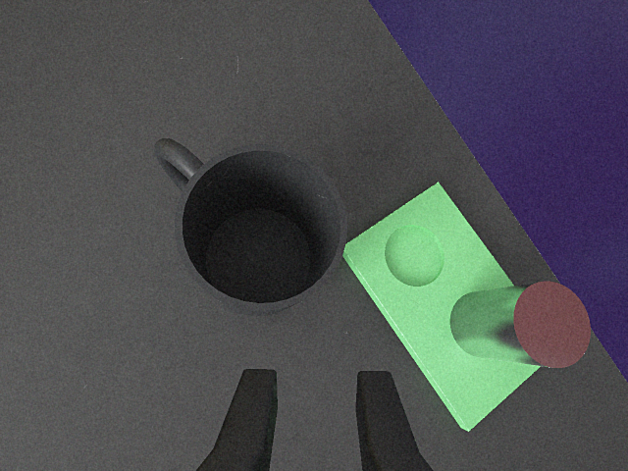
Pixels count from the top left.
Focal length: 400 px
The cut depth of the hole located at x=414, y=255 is 0.5 cm.
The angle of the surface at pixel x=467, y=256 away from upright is 90 deg.
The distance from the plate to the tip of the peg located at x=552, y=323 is 6.4 cm.
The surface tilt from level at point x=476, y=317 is 90 deg.
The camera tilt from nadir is 15 deg.
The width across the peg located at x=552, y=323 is 4.2 cm.
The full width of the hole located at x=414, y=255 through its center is 4.1 cm.
